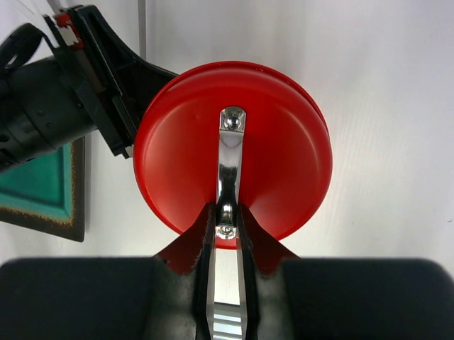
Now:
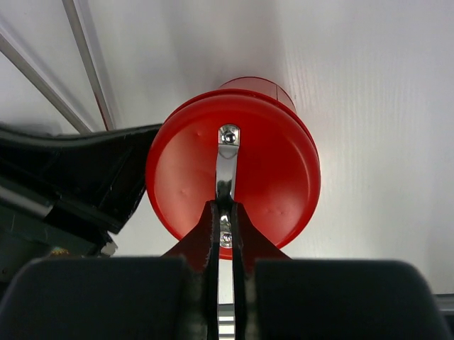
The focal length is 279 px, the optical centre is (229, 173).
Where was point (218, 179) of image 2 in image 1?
moved
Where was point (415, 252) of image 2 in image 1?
hidden
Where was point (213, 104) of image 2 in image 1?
moved
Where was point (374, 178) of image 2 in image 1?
[358, 217]
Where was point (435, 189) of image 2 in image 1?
[403, 237]
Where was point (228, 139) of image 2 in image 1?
moved
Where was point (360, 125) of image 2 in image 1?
[357, 172]
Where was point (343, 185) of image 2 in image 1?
[331, 217]
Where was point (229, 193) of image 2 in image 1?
moved
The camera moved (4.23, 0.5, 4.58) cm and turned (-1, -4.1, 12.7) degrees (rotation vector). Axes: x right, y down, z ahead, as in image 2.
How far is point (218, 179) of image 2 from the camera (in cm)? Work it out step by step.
Match in image 1: it moved, so can't triangulate
Estimated depth: about 14.3 cm
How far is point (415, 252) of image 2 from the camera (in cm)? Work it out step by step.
Match in image 1: hidden, so can't triangulate
Estimated depth: about 34.1 cm
